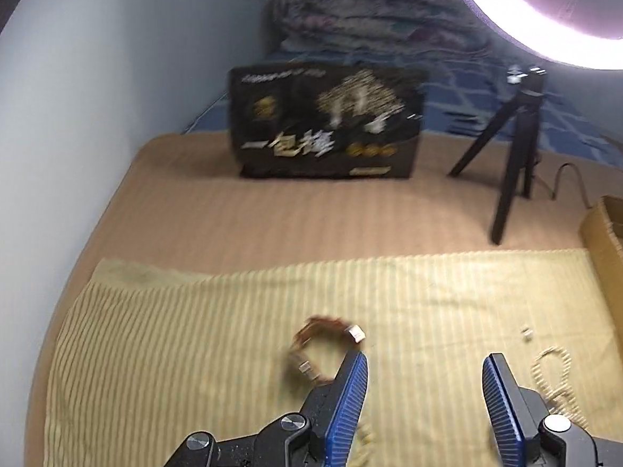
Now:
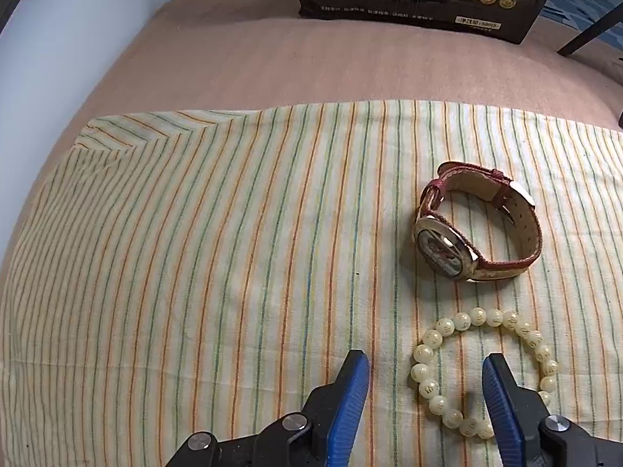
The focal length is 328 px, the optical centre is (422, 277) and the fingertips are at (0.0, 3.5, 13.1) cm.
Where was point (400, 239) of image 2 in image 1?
[286, 363]
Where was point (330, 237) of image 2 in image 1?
[249, 362]
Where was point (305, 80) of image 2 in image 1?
[239, 246]
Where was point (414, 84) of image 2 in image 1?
[310, 245]
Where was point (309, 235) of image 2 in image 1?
[239, 360]
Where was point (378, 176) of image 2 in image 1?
[277, 324]
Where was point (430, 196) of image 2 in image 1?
[297, 341]
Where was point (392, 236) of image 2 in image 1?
[282, 363]
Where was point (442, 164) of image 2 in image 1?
[308, 319]
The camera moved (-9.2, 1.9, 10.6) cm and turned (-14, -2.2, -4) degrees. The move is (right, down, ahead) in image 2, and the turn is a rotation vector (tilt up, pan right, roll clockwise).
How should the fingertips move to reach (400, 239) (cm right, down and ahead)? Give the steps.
Same point in image 1: (286, 363)
Lens distortion: too large to triangulate
Estimated depth ≈ 14.8 cm
Right of the camera = (x - centre x) * depth / focal length = (400 - 422) * 14.8 / 328 = -1.0 cm
Down from the camera = (y - centre y) * depth / focal length = (239 - 277) * 14.8 / 328 = -1.7 cm
From the fingertips = (right, down, depth) - fingertips = (-1.0, -1.7, 14.8) - (0.0, 3.5, 13.1) = (-1.0, -5.2, 1.7) cm
Is that point where the fingertips would close? no
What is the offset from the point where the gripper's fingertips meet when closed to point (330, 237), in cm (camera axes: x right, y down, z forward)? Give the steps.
Same point in image 1: (249, 362)
Lens distortion: too large to triangulate
Estimated depth ≈ 14.0 cm
Right of the camera ≈ -4.1 cm
Down from the camera ≈ -1.8 cm
From the fingertips = (right, down, depth) - fingertips = (-4.1, -1.8, 14.0) - (0.0, 3.5, 13.1) = (-4.1, -5.3, 0.9) cm
Is that point where the fingertips would close? no
